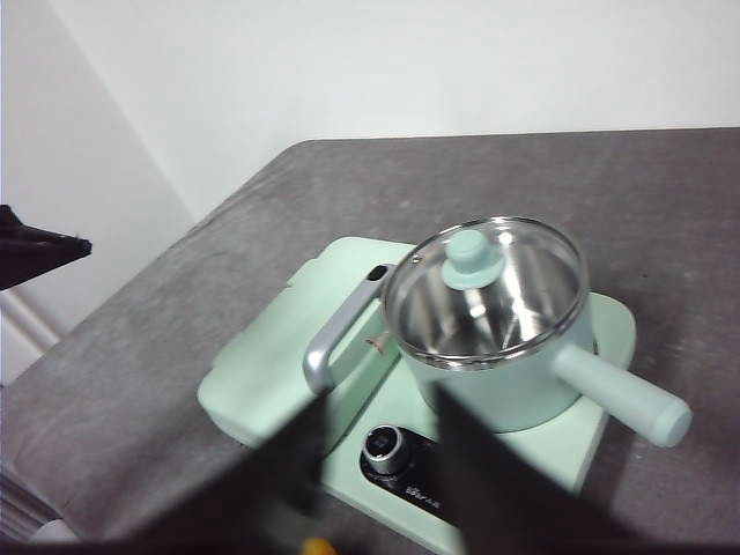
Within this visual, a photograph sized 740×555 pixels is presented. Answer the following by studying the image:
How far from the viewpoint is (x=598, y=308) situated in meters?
0.453

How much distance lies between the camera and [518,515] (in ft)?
0.232

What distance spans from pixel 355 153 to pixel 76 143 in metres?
0.847

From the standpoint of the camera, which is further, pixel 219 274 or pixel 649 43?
pixel 219 274

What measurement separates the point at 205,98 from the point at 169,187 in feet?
1.502

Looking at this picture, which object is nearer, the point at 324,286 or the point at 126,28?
the point at 324,286

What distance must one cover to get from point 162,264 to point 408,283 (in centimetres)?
64.0

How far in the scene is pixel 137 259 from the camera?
156.5 cm

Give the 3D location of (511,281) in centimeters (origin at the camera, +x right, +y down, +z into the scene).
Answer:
(9.8, 0.4, 38.6)

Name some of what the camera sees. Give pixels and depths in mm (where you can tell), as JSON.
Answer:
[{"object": "lid", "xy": [497, 301], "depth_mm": 378}, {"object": "pumpkin", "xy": [315, 546]}]

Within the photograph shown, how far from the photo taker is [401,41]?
2.791 ft

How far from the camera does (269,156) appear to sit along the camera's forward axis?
1250 millimetres

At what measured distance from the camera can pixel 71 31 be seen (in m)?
1.348

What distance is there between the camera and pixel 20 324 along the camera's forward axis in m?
1.378

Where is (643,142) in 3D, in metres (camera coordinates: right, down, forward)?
(0.354, -0.179, 0.703)

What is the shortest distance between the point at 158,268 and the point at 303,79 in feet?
1.492

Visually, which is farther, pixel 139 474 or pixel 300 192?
pixel 300 192

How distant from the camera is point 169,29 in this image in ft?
3.712
